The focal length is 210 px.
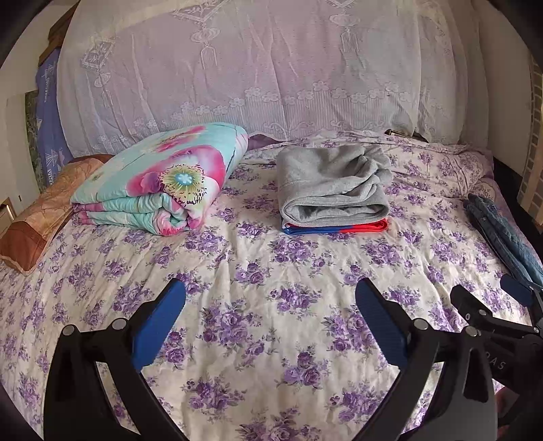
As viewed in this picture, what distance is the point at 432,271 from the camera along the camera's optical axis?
0.28 m

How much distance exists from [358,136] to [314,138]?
140 millimetres

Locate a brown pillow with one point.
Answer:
[44, 210]

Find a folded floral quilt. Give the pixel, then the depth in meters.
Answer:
(163,183), 0.328 meters

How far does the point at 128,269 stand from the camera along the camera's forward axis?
11.52 inches

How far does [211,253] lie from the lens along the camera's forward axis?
334 millimetres

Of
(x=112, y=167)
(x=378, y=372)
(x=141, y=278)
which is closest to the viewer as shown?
(x=378, y=372)

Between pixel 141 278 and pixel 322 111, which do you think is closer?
pixel 141 278

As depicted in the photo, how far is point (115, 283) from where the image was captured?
265 millimetres

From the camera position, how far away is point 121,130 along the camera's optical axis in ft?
2.04

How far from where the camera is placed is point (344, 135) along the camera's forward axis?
1.882 feet

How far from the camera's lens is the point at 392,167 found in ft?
1.64

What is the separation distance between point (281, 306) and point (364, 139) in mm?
525

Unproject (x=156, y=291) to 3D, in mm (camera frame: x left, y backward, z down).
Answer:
(164, -258, 99)

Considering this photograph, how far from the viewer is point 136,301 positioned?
0.794 feet

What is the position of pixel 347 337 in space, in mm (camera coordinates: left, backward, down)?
(-95, -216, 140)

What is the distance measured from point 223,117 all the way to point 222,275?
0.55 m

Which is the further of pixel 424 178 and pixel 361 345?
pixel 424 178

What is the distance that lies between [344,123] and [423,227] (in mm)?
397
